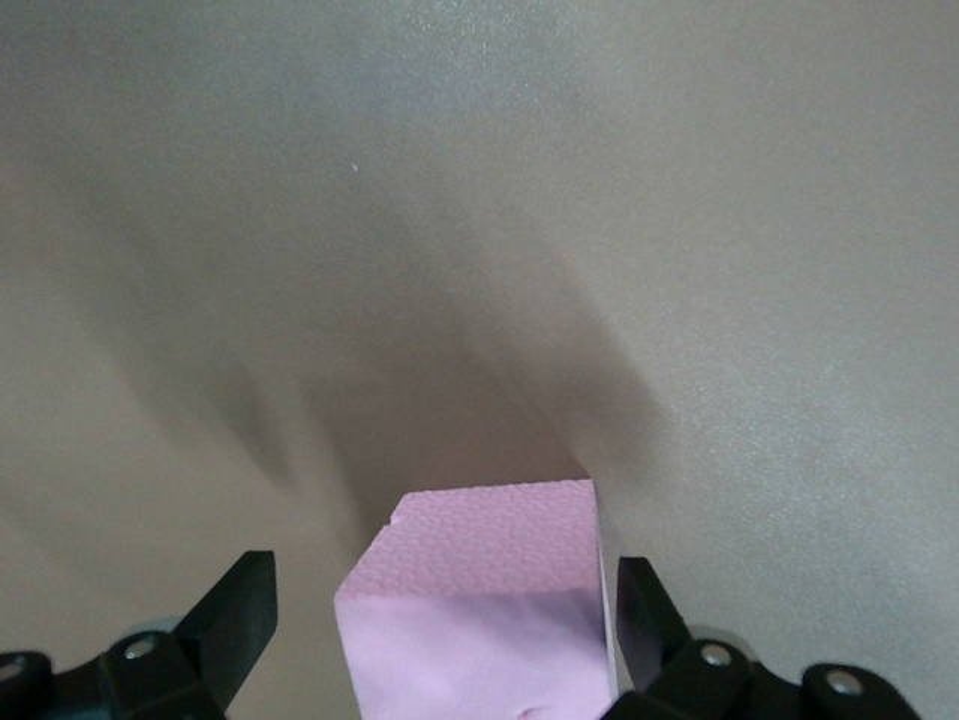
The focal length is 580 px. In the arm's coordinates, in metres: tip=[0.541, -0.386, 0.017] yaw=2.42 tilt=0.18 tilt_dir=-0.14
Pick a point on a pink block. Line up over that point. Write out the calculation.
Pink block: at (471, 603)
Going straight down, the gripper lands at: (447, 586)
Gap right in the image ≈ 0.013 m
Gap up in the image ≈ 0.018 m (measured parallel to the ground, though from here the point appears below the landing spot)
Image right, in the arm's axes = (cos(yaw), sin(yaw)) = (cos(2.42), sin(2.42)) = (-0.751, 0.661)
Image up, in the arm's axes = (-sin(yaw), cos(yaw)) = (-0.661, -0.751)
Move = gap right · image right + gap up · image up = 0.013 · (-0.751, 0.661) + 0.018 · (-0.661, -0.751) = (-0.022, -0.005) m
Target = tip + move = (0.541, -0.386) + (-0.022, -0.005) = (0.519, -0.391) m
Distance to move = √((-0.022)² + (-0.005)²) = 0.023 m
Lined up before the move (within 0.02 m)? 0.023 ≥ 0.02, so no
